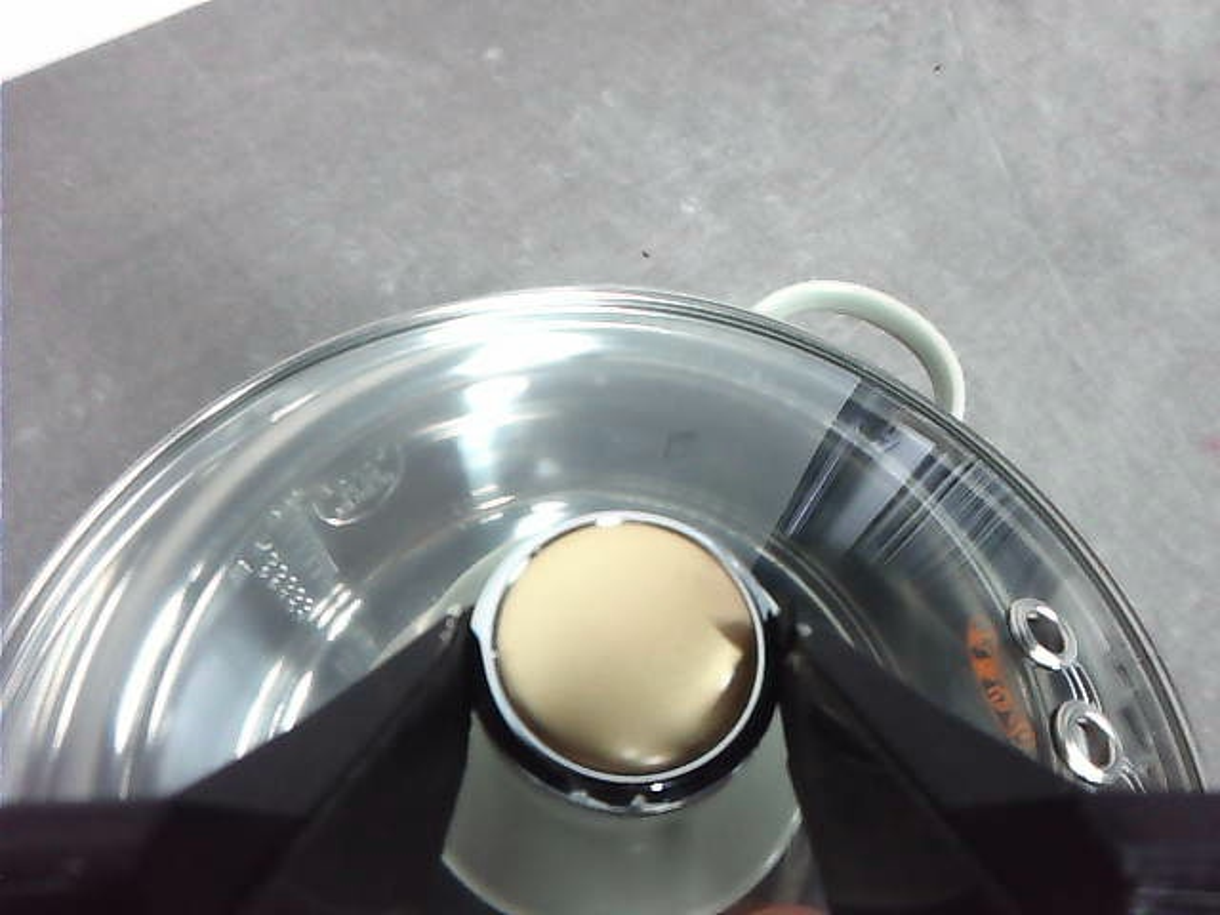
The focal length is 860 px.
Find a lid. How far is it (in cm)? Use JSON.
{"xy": [429, 462], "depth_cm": 22.2}
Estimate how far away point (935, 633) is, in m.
0.216
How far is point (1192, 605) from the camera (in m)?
0.363
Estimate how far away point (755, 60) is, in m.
0.492
